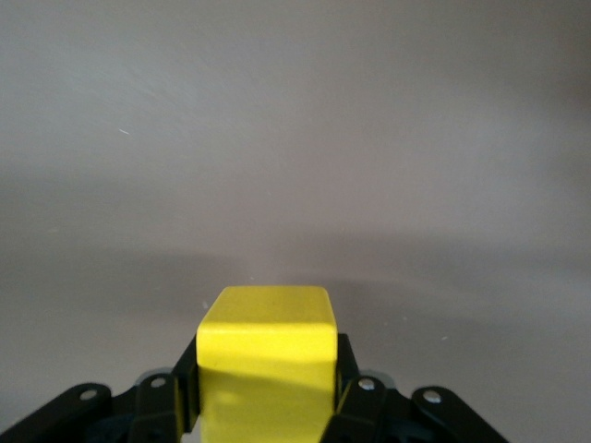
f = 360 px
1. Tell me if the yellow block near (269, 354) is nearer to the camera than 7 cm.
no
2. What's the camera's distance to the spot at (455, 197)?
about 26.7 cm
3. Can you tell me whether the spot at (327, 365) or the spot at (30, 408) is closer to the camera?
the spot at (327, 365)
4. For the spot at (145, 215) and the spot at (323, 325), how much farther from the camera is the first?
about 14.5 cm
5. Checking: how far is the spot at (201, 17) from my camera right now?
about 25.1 cm
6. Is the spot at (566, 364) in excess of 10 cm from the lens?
yes
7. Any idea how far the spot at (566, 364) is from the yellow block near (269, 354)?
about 28.6 cm
